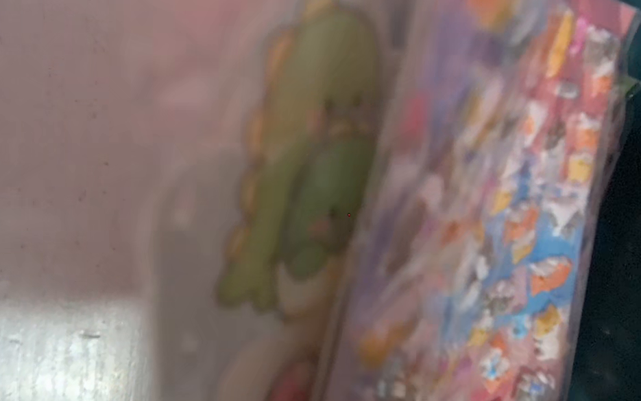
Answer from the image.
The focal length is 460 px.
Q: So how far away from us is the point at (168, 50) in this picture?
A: 10.2 centimeters.
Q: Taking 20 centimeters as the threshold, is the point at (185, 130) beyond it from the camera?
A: No.
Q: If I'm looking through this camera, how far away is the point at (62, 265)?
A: 10.5 centimeters.
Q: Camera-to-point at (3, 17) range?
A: 8.8 centimeters.
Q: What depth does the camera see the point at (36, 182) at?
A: 9.8 centimeters.
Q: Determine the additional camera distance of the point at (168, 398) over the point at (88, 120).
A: 2.8 centimeters.
